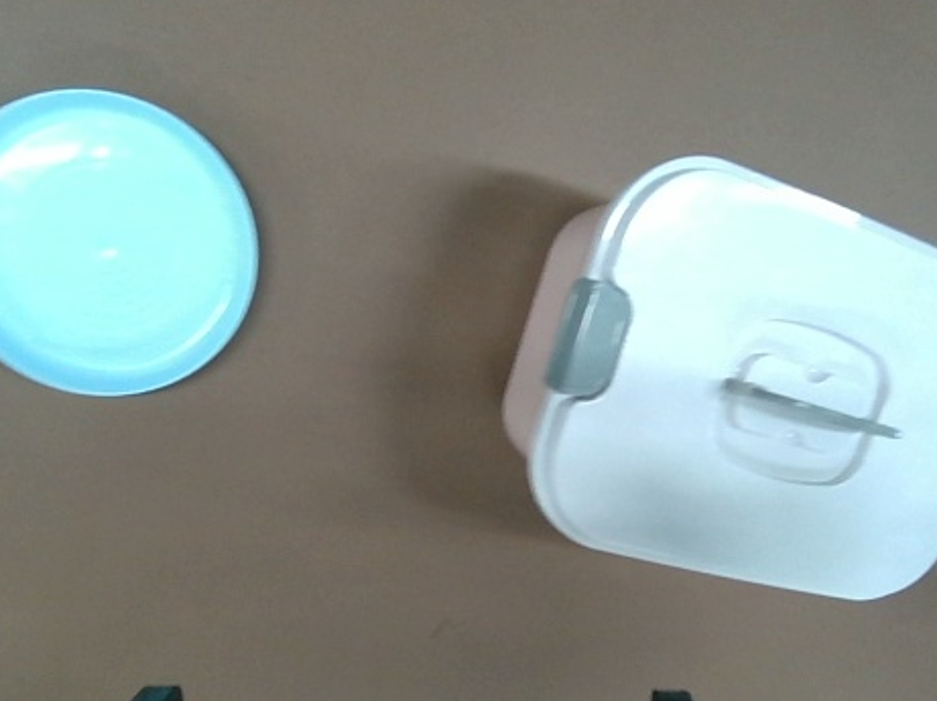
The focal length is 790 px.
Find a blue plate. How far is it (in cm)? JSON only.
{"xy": [90, 228], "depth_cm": 49.0}
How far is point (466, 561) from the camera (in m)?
0.620
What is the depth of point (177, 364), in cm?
51.6
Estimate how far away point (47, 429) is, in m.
0.516
